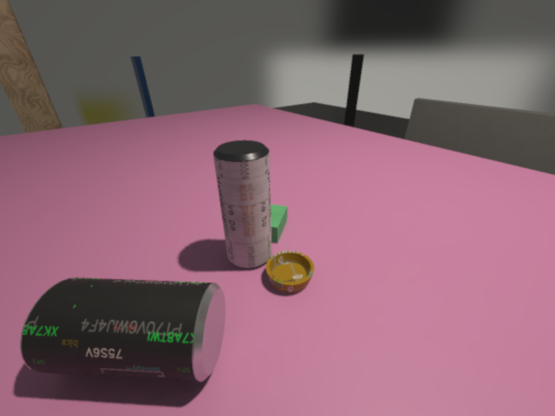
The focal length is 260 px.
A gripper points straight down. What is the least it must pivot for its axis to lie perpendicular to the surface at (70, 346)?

59°

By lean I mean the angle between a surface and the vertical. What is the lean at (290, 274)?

90°

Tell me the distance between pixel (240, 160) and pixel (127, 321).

143mm

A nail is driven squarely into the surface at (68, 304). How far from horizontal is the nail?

76°

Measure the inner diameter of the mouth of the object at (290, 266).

44mm

